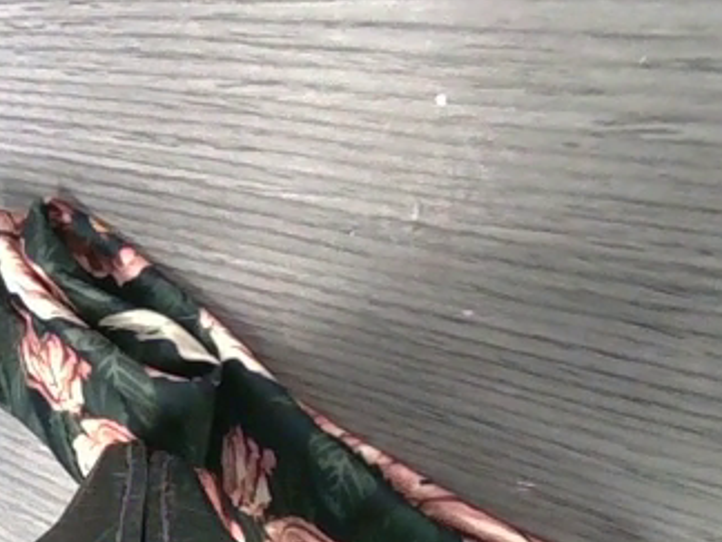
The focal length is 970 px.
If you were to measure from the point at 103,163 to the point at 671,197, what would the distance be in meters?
0.082

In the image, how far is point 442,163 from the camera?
0.119 m

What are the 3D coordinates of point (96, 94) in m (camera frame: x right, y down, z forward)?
(-0.040, -0.027, 0.144)

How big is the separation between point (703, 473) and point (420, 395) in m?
0.035

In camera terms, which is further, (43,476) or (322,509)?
(43,476)

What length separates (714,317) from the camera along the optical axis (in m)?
0.109

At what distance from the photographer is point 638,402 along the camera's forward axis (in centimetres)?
11.6

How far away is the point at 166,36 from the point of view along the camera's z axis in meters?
0.134

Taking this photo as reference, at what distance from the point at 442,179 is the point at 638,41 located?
2.6cm

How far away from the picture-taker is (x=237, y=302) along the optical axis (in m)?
0.142

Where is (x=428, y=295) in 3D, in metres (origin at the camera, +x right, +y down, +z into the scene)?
(0.008, 0.003, 0.126)

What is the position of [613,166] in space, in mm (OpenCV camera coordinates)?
(25, -11, 109)

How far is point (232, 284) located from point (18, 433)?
0.239 ft

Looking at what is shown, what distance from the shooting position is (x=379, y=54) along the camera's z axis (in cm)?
11.9

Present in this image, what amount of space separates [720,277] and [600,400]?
0.065ft

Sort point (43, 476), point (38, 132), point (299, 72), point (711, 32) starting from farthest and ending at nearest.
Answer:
1. point (43, 476)
2. point (38, 132)
3. point (299, 72)
4. point (711, 32)

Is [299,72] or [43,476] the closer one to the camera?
[299,72]

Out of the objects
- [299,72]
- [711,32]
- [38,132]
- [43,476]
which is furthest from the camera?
[43,476]

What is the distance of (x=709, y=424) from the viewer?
11.3cm

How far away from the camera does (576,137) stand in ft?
0.363

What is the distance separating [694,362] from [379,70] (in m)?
0.048

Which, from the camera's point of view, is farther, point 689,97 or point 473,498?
point 473,498

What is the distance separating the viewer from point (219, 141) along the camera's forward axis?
135 mm
